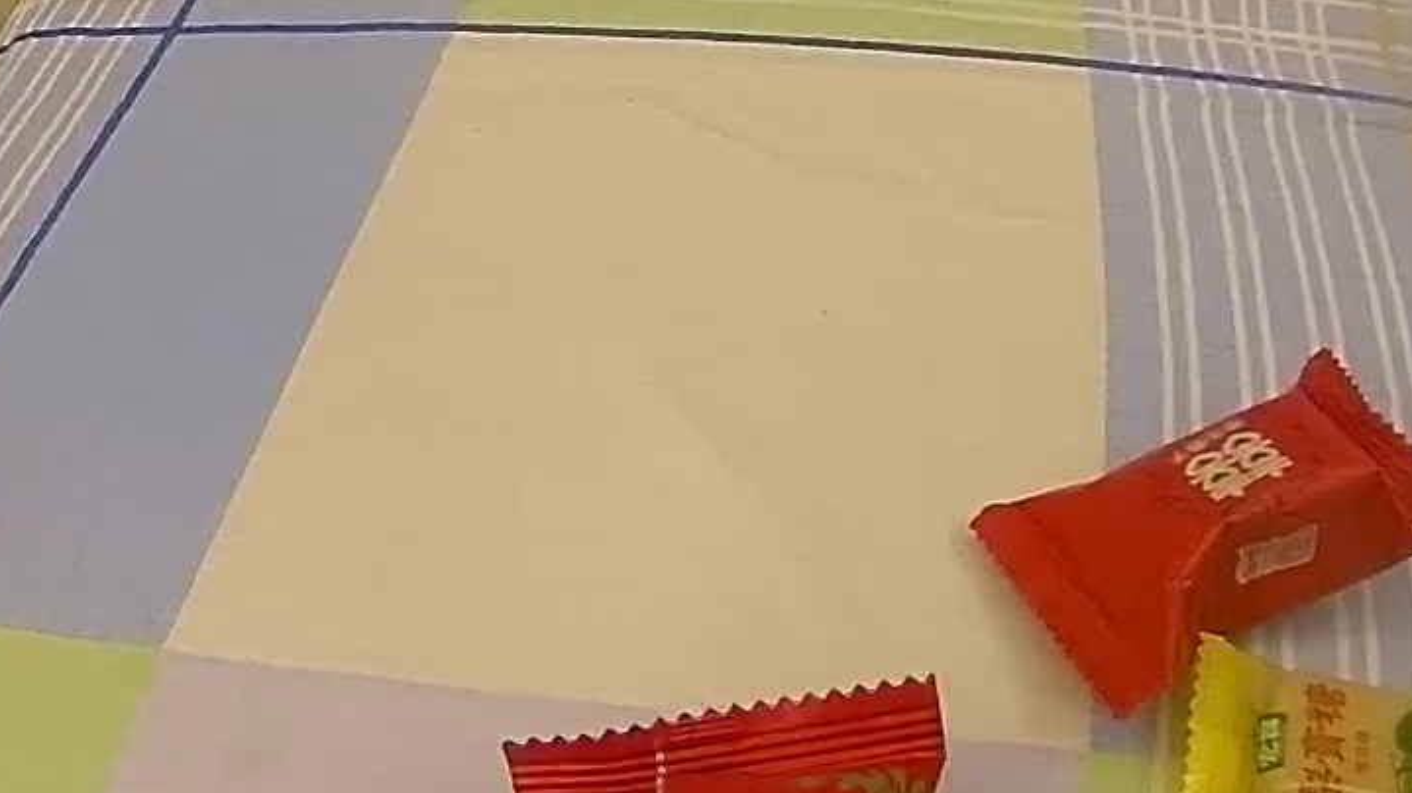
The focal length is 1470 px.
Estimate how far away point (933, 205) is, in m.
0.284
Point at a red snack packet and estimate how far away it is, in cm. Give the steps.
Position in the image: (1281, 505)
Endpoints: (1175, 440), (1269, 615)
Size in pixels = sqrt((1269 - 1175)^2 + (615 - 440)^2) = 199 px
Real size: about 3.0 cm
Distance = focal length * real size / size in pixels = 1470 * 3.0 / 199 = 22.2 cm
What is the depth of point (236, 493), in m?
0.245
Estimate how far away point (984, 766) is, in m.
0.210
